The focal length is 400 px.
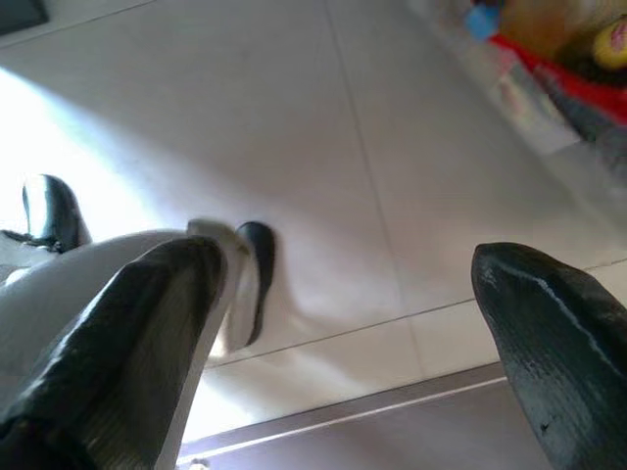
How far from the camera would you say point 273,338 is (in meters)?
0.656

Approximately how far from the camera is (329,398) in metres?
0.667

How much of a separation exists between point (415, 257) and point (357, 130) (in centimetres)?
22.1

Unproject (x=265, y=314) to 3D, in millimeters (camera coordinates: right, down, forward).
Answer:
(-80, 140, 652)

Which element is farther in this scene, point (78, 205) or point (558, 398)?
point (78, 205)

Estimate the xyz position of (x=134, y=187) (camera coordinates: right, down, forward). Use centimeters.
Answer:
(-28.4, -6.7, 62.5)

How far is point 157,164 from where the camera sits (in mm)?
621

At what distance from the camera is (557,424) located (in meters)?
0.069

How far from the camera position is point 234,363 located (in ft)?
2.197

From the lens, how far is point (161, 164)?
0.622 m

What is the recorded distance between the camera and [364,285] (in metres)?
0.643

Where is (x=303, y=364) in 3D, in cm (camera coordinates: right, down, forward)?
(-1.8, 22.5, 66.1)

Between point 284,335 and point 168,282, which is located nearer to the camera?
point 168,282

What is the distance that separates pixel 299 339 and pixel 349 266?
14.7 centimetres

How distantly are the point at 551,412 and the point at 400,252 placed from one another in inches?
22.53

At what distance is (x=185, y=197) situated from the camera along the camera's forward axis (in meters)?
0.628

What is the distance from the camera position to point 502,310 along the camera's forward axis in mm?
87

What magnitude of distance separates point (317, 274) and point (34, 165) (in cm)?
48.2

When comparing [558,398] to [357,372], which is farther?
[357,372]

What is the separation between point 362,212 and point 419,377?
0.292m

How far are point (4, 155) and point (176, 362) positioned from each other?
73.2 centimetres
